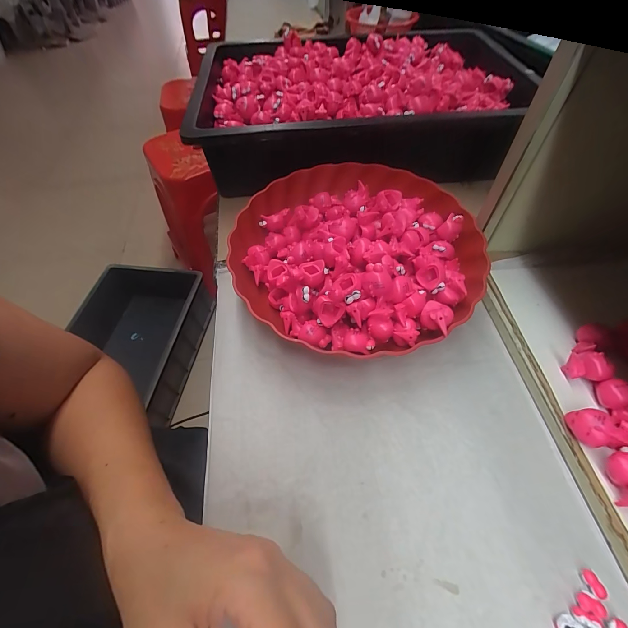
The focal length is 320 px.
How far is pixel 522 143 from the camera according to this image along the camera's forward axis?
0.248 metres

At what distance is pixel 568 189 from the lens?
289 millimetres

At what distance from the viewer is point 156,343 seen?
1.172 meters

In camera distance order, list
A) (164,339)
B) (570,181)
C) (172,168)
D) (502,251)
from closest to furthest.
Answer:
(570,181)
(502,251)
(172,168)
(164,339)

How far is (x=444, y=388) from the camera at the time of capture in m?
0.278

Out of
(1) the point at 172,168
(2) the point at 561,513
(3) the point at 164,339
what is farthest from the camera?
(3) the point at 164,339

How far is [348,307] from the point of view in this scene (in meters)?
0.266

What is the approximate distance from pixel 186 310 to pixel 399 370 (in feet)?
2.878

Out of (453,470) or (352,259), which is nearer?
(453,470)

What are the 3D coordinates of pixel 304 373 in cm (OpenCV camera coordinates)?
(-0.8, 5.3, 28.6)

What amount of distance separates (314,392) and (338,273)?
4.15 inches

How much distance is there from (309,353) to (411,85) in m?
0.361

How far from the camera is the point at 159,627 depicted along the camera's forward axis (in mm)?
132

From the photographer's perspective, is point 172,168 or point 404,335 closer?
point 404,335

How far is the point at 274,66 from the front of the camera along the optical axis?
0.496 meters

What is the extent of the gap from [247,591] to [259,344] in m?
0.195

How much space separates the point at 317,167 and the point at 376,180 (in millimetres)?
75

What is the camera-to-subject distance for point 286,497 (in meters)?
0.228

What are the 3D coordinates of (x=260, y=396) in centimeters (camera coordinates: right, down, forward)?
(-4.6, 7.0, 27.2)

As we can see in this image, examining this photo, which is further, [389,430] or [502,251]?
[502,251]

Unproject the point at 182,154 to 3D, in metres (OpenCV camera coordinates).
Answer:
(-0.415, -0.502, 1.005)

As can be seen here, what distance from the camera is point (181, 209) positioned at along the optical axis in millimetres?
1072

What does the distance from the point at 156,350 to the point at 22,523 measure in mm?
1089
